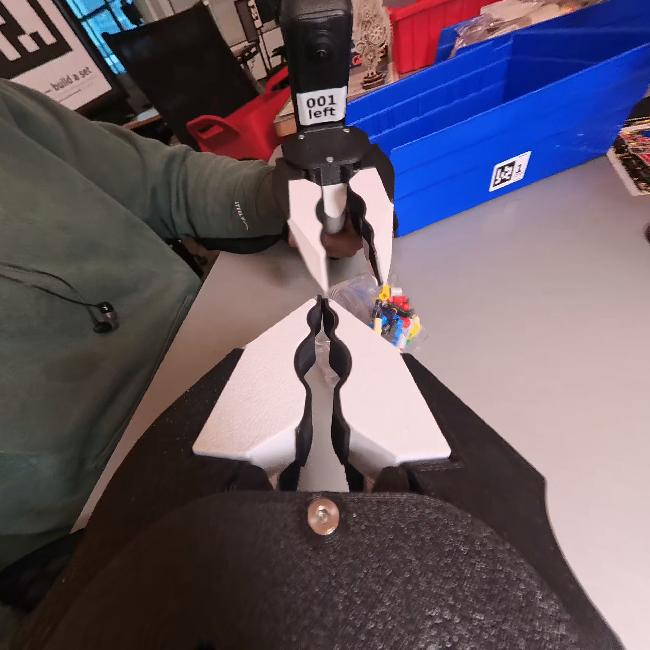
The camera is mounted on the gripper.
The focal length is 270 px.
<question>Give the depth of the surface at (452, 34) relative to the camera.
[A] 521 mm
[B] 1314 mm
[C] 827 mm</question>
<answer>[A] 521 mm</answer>
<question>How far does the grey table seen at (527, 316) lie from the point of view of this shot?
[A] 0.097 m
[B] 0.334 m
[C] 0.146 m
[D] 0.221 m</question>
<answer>[D] 0.221 m</answer>
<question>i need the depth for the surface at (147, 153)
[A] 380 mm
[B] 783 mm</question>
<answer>[A] 380 mm</answer>
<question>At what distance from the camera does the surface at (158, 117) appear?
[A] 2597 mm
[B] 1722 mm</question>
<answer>[A] 2597 mm</answer>
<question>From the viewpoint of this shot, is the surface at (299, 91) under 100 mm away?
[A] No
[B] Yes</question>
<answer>[A] No</answer>
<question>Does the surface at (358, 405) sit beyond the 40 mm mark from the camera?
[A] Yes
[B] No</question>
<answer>[A] Yes</answer>
